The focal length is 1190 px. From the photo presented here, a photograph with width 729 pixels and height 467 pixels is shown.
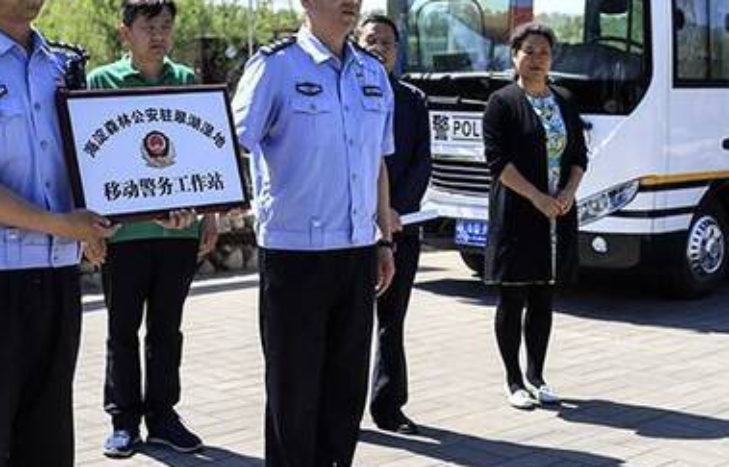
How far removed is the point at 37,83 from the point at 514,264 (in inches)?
121

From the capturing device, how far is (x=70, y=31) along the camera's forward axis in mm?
32941

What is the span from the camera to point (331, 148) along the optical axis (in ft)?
12.9

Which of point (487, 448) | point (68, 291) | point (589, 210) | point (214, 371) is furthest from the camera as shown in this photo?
point (589, 210)

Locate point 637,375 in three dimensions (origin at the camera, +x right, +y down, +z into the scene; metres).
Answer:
(1.56, 0.81, 6.73)

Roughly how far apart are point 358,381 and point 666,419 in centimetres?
227

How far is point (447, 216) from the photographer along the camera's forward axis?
29.1 ft

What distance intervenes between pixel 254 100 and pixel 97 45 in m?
29.8

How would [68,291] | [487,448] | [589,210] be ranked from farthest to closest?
[589,210] > [487,448] > [68,291]

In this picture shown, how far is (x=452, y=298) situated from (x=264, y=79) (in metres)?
5.57

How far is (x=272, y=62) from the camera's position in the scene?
392cm

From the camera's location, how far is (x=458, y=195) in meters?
8.84

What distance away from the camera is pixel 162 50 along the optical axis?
5254mm

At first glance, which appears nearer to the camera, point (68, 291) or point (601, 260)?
point (68, 291)

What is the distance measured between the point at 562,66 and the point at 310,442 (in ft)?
16.5

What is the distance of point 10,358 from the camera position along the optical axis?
3.29 metres

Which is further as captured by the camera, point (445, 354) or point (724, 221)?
point (724, 221)

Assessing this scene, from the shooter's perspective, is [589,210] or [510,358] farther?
[589,210]

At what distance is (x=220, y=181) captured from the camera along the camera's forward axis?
3.68 meters

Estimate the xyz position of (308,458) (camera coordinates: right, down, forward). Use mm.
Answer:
(-185, 755, 4033)

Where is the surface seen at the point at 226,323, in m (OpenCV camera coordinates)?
(-0.95, 0.62, 8.28)

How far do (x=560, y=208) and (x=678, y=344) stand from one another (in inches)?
85.6

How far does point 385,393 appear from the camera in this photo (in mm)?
5597
